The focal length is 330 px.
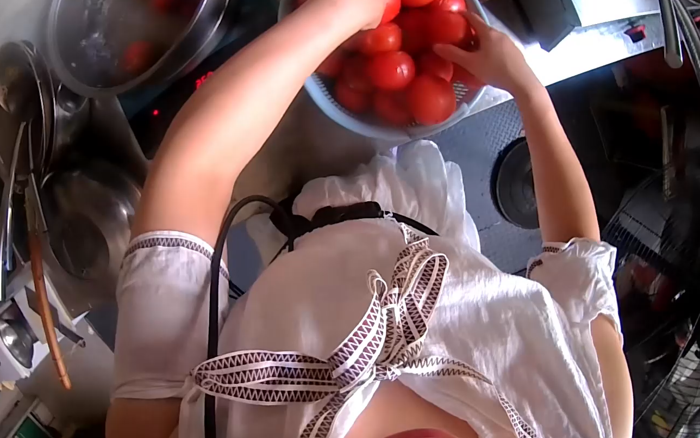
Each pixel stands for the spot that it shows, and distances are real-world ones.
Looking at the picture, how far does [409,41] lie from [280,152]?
292mm

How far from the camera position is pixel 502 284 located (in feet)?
0.693

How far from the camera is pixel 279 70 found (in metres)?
0.228

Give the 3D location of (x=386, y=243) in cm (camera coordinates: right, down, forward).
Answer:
(2.8, 1.9, 25.9)

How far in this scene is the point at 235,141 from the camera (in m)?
0.232

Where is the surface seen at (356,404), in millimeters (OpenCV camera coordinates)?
(4, 96, 154)

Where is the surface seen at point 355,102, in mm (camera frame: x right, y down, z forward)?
(10, -175, 480)

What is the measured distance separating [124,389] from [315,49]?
0.273 metres

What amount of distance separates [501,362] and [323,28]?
0.275m

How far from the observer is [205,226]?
0.217m

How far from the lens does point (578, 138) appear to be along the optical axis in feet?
4.169

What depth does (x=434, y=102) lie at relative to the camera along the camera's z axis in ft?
1.308

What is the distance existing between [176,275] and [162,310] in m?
0.024

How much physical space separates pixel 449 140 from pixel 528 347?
3.927ft

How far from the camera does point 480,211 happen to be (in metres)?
1.353

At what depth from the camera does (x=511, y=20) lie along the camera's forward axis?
501 millimetres

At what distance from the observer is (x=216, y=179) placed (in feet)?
0.752
